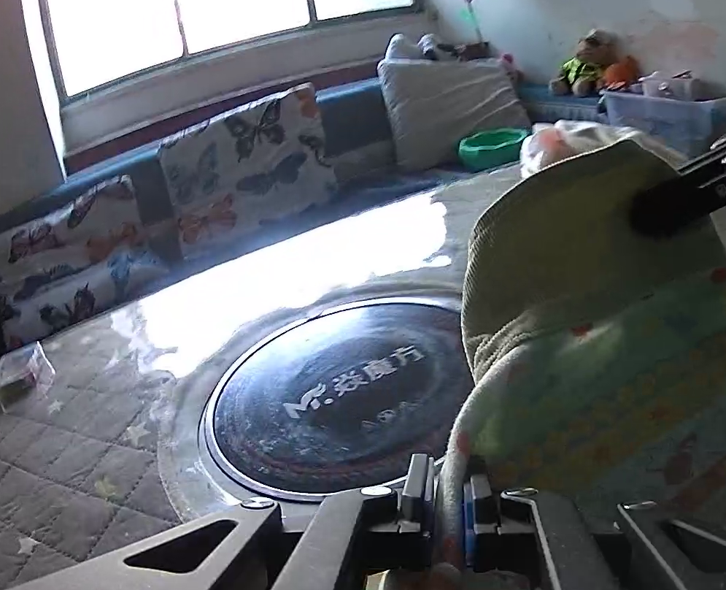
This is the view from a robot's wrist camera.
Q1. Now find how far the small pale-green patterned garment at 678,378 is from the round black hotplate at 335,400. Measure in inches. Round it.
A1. A straight line from the round black hotplate at 335,400 to the small pale-green patterned garment at 678,378 would be 11 inches long.

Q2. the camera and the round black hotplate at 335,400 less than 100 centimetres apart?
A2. Yes

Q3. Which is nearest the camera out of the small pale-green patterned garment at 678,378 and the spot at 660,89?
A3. Of the small pale-green patterned garment at 678,378 and the spot at 660,89, nearest the camera position is the small pale-green patterned garment at 678,378.

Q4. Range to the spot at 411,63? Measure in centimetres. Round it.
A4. The camera is separated from the spot at 411,63 by 207 centimetres.

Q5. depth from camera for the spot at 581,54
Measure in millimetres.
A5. Relative to the camera, the spot at 581,54 sits at a depth of 1914 millimetres.

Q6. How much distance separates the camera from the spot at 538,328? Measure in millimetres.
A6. From the viewpoint of this photo, the spot at 538,328 is 165 millimetres away.

